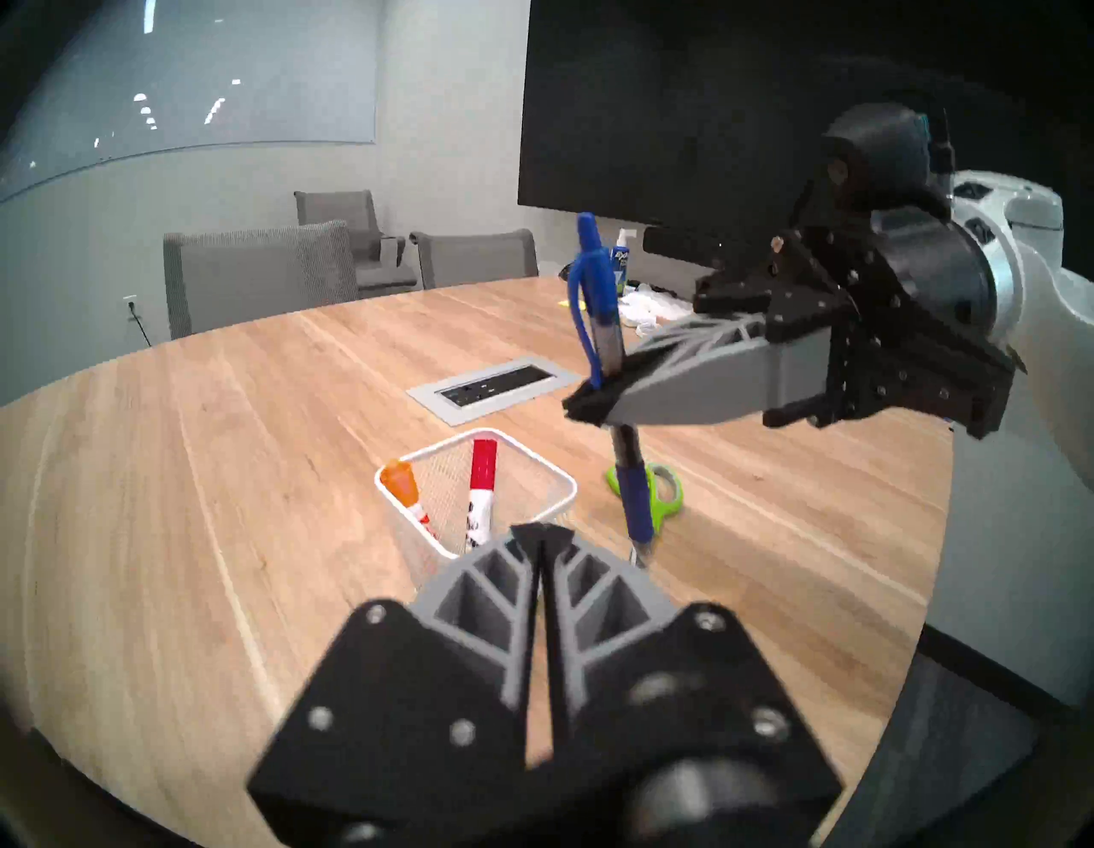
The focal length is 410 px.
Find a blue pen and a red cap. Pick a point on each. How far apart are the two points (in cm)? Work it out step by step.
Blue pen: at (590, 272), depth ≈ 12.1 cm
Red cap: at (484, 457), depth ≈ 28.9 cm
Offset in the image plane ≈ 8.9 cm
Depth offset = 28.9 - 12.1 = 16.8 cm
Distance = √(offset in the image plane² + depth offset²) = √(8.9² + 16.8²) = 19.0 cm
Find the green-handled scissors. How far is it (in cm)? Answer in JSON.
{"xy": [666, 504], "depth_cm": 39.7}
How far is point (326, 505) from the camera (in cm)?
37.0
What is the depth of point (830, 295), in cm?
13.0
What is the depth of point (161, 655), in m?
0.221
